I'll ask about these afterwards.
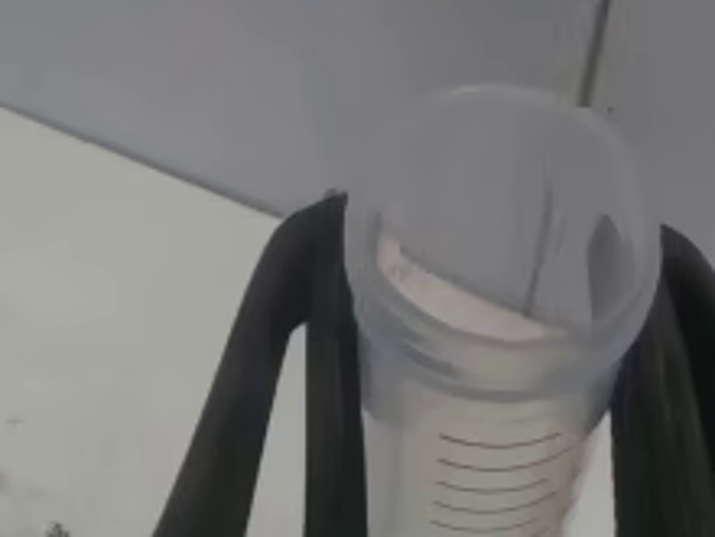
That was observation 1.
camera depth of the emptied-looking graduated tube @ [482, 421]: 10.9 cm
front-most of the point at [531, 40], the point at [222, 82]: The point at [531, 40]
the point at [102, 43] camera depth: 44.2 cm
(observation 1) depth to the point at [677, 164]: 34.4 cm
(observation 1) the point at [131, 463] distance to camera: 38.8 cm
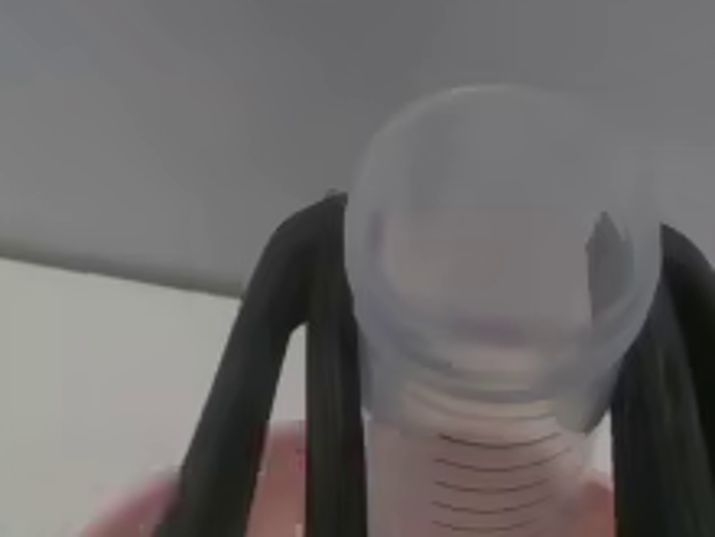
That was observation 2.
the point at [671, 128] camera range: 25.4 cm
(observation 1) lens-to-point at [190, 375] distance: 41.3 cm
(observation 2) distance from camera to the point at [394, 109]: 26.8 cm
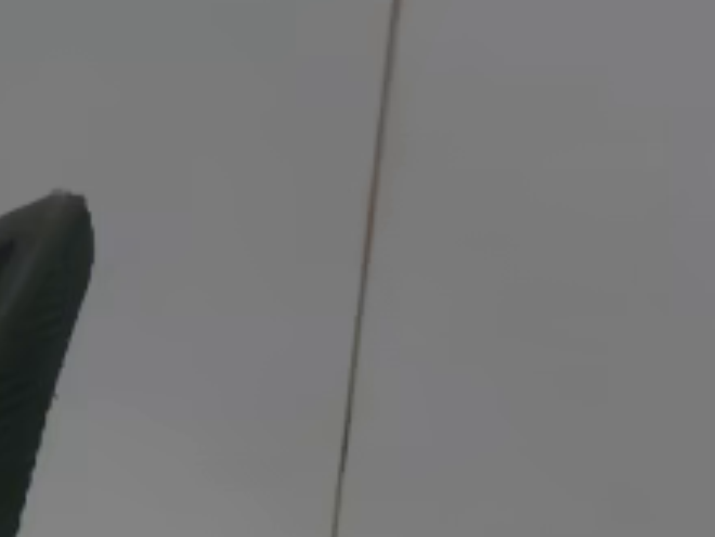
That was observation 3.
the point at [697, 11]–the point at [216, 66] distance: 27.2 cm
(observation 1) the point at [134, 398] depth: 40.6 cm
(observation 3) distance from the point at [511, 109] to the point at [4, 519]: 52.5 cm
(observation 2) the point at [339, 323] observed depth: 10.8 cm
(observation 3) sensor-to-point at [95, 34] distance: 62.8 cm
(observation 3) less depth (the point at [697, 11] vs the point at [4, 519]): The point at [4, 519]
